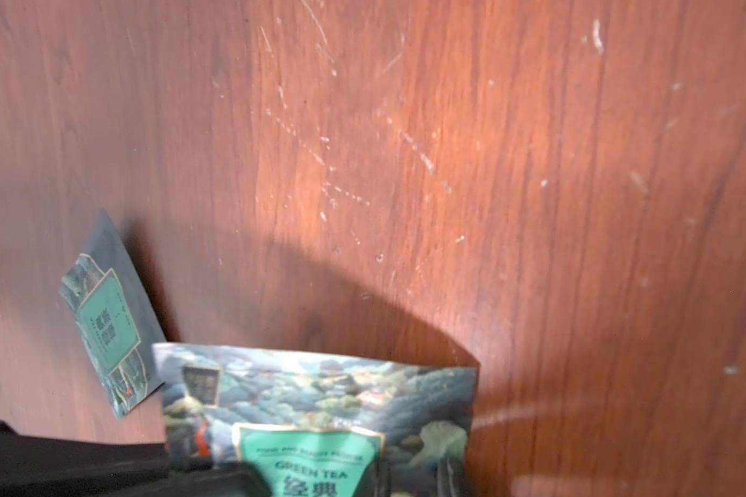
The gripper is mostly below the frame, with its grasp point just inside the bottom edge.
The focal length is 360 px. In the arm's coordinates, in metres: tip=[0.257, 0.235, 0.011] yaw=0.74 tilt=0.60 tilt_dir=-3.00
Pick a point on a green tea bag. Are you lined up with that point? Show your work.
Green tea bag: at (103, 295)
Where the gripper would land, going straight down: (418, 484)
Gap right in the picture ≈ -0.183 m
Gap up in the picture ≈ 0.029 m
Picture right, in the arm's axes = (cos(yaw), sin(yaw)) = (cos(0.74), sin(0.74)) = (0.738, 0.674)
Picture up, in the arm's axes = (-sin(yaw), cos(yaw)) = (-0.674, 0.738)
Move = gap right * picture right + gap up * picture up = -0.183 * (0.738, 0.674) + 0.029 * (-0.674, 0.738) = (-0.155, -0.102) m
Goal = tip + move = (0.257, 0.235) + (-0.155, -0.102) = (0.102, 0.133) m
Distance to move = sqrt((-0.155)^2 + (-0.102)^2) = 0.186 m
Lined up (within 0.02 m)? 0.186 >= 0.02, so no
